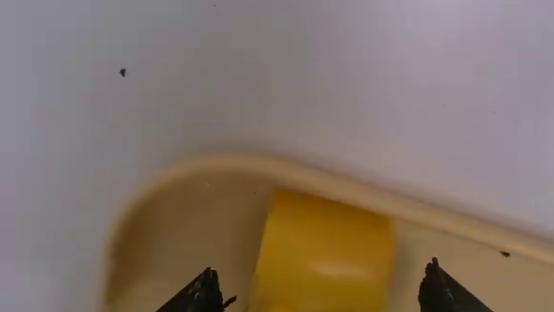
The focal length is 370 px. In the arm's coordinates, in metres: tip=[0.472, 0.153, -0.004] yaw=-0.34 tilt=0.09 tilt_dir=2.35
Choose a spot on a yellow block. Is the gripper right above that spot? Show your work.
Yellow block: pixel (326, 252)
Where the gripper would land: (315, 290)
Gap right in the image ≈ 0.003 m
Gap up in the image ≈ 0.017 m
Image right, in the arm's axes = (cos(yaw), sin(yaw)) = (cos(-0.34), sin(-0.34)) = (0.943, -0.333)
Image up, in the arm's axes = (-sin(yaw), cos(yaw)) = (0.333, 0.943)
Move = gap right × image right + gap up × image up = 0.003 × (0.943, -0.333) + 0.017 × (0.333, 0.943) = (0.008, 0.015) m
Target = tip + move = (0.472, 0.153) + (0.008, 0.015) = (0.480, 0.168) m
Distance to move = √(0.008² + 0.015²) = 0.017 m
Lined up (within 0.02 m)? 0.017 < 0.02, so yes
